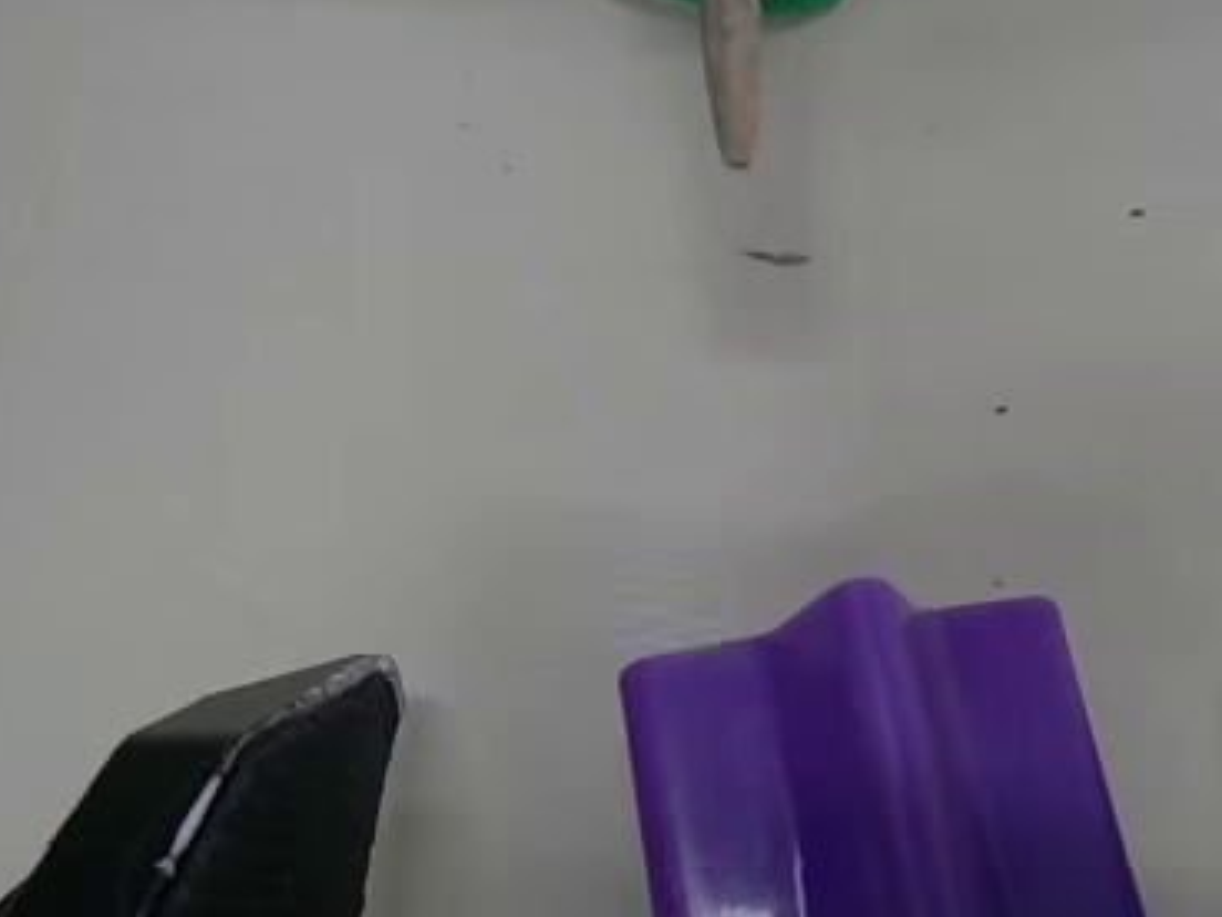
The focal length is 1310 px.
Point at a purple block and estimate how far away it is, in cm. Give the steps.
Location: (878, 832)
Edges: (644, 856), (1100, 765)
Size in pixels = √((1100 - 644)² + (856 - 765)²) = 465 px
Actual size ≈ 3.2 cm
Depth = focal length × actual size / size in pixels = 1310 × 3.2 / 465 = 9.0 cm
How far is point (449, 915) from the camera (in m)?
0.103
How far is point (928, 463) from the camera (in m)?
0.119
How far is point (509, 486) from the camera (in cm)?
11.8
